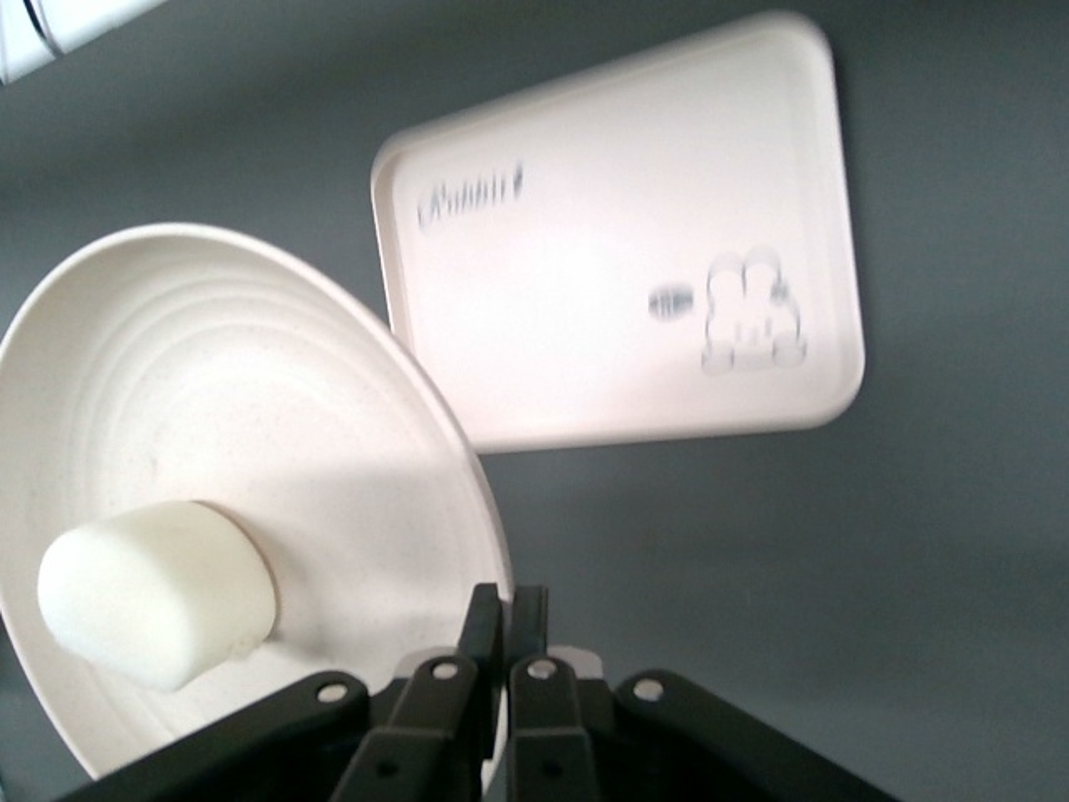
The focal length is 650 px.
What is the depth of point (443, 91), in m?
0.436
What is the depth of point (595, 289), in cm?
40.9
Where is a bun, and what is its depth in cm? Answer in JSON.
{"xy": [156, 593], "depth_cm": 18.4}
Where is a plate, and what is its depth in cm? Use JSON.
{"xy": [251, 393], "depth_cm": 19.2}
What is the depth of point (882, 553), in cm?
36.3
